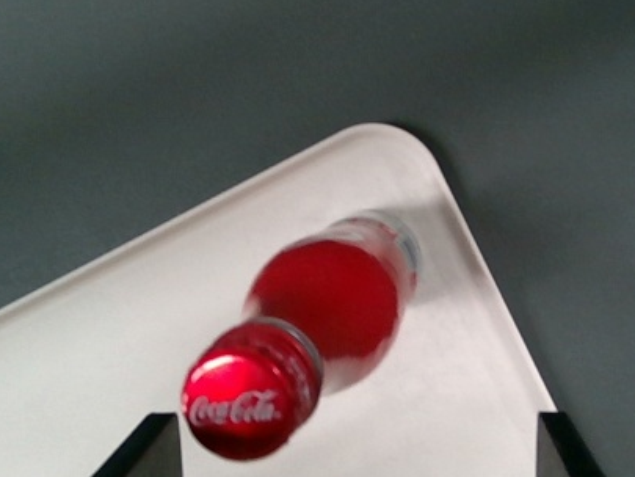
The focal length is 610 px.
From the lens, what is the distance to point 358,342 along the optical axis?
7.07 inches

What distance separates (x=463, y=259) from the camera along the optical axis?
0.964 ft

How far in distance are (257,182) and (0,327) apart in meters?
0.165

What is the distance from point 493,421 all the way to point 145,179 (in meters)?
0.216

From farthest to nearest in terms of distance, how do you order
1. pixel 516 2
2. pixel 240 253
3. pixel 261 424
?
1. pixel 240 253
2. pixel 516 2
3. pixel 261 424

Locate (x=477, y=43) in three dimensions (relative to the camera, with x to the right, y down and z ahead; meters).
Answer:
(0.077, -0.094, 0.280)

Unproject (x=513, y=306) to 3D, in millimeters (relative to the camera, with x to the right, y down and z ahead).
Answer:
(97, 34, 293)

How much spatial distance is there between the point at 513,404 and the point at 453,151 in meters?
0.130

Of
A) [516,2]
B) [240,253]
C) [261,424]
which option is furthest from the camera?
[240,253]

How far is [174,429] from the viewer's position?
0.145m

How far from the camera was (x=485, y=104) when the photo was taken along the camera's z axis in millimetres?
283

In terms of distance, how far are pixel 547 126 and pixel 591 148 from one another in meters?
0.024

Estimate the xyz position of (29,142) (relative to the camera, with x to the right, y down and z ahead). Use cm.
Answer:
(-14.9, -5.1, 33.2)

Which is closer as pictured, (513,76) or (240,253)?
(513,76)

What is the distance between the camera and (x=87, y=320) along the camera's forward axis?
13.35 inches

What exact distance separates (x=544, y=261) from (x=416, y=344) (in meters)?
0.076

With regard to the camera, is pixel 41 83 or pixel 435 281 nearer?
pixel 435 281

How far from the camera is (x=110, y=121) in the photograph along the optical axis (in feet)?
1.054

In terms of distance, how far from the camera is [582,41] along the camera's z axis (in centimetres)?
27.0

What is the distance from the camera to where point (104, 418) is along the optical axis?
1.131ft

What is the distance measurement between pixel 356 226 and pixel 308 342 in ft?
0.350

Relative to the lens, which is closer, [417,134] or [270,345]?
[270,345]

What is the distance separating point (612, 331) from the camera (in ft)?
0.932
